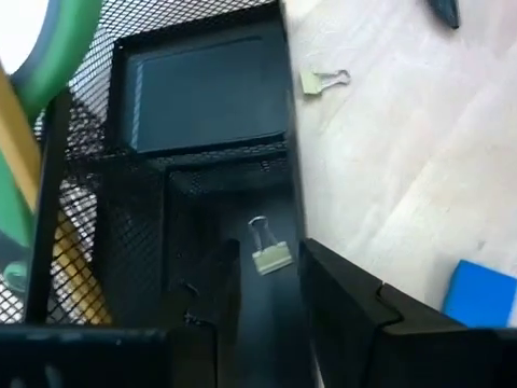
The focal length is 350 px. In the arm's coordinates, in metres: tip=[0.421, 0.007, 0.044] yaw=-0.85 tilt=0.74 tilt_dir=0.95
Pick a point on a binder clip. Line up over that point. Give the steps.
Binder clip: pixel (270, 257)
Going straight down, the gripper lands at: (274, 279)
Gap right in the picture ~ -0.001 m
Gap up in the picture ~ 0.009 m
Picture right, in the arm's axes = (cos(yaw), sin(yaw)) = (cos(-0.85), sin(-0.85)) = (0.660, -0.751)
Picture up, in the arm's axes = (-sin(yaw), cos(yaw)) = (0.751, 0.660)
Move = gap right * picture right + gap up * picture up = -0.001 * (0.660, -0.751) + 0.009 * (0.751, 0.660) = (0.006, 0.007) m
New position = tip + move = (0.421, 0.007) + (0.006, 0.007) = (0.427, 0.014) m
Length of the move = sqrt(0.006**2 + 0.007**2) = 0.009 m
Lined up before the move (within 0.02 m)? 0.009 < 0.02, so yes
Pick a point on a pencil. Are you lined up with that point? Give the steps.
Pencil: pixel (0, 128)
Going straight down, the gripper lands at: (274, 279)
Gap right in the picture ~ -0.049 m
Gap up in the picture ~ 0.017 m
Picture right, in the arm's axes = (cos(yaw), sin(yaw)) = (cos(-0.85), sin(-0.85)) = (0.660, -0.751)
Picture up, in the arm's axes = (-sin(yaw), cos(yaw)) = (0.751, 0.660)
Move = gap right * picture right + gap up * picture up = -0.049 * (0.660, -0.751) + 0.017 * (0.751, 0.660) = (-0.020, 0.048) m
New position = tip + move = (0.421, 0.007) + (-0.020, 0.048) = (0.401, 0.055) m
Length of the move = sqrt((-0.020)**2 + 0.048**2) = 0.052 m
Lined up (within 0.02 m)? 0.052 >= 0.02, so no
